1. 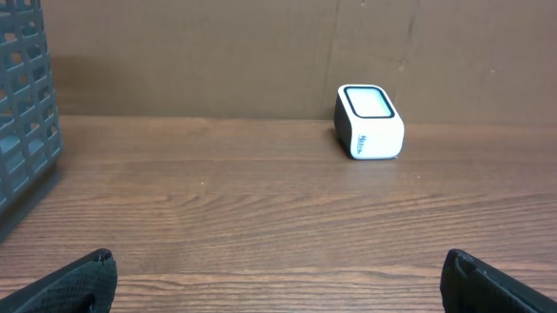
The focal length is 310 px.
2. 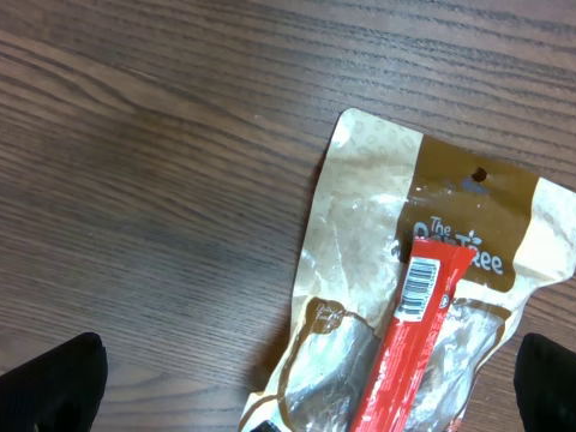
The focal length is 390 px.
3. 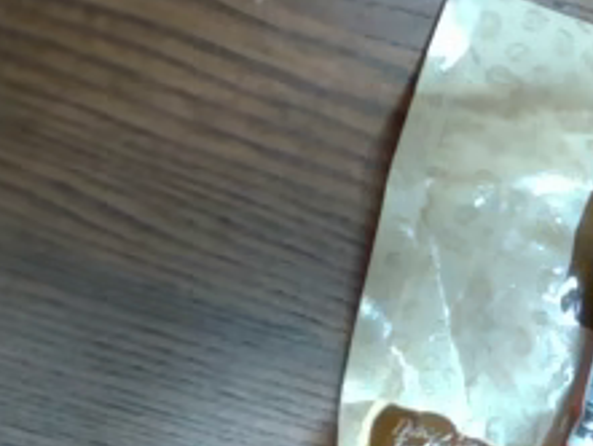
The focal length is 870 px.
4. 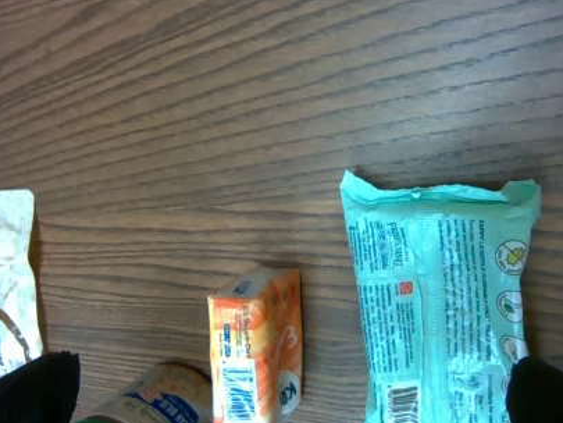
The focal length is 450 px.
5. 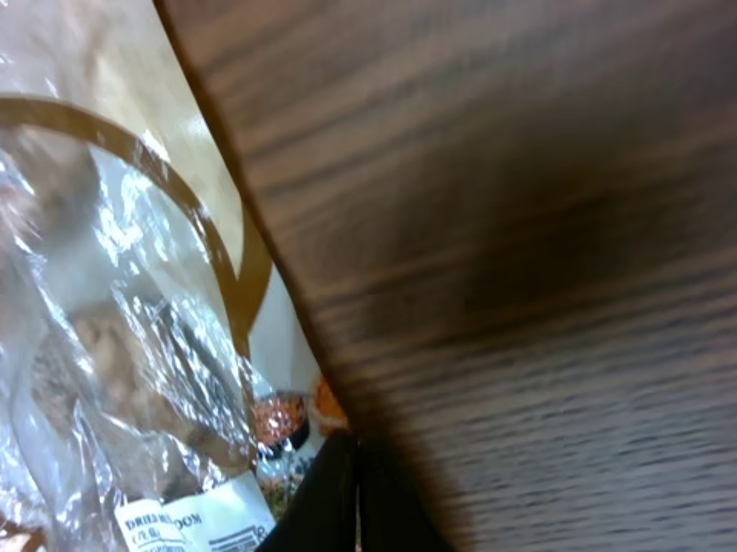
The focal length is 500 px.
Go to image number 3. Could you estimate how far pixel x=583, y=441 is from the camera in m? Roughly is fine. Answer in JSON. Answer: {"answer_m": 0.19}
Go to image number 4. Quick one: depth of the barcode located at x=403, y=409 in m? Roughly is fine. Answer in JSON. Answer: {"answer_m": 0.20}
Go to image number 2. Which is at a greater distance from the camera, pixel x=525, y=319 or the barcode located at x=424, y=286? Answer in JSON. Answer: {"answer": "pixel x=525, y=319"}
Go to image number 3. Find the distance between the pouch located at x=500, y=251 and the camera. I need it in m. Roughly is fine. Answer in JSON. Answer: {"answer_m": 0.20}
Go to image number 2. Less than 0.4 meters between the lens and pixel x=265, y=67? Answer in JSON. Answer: {"answer": true}
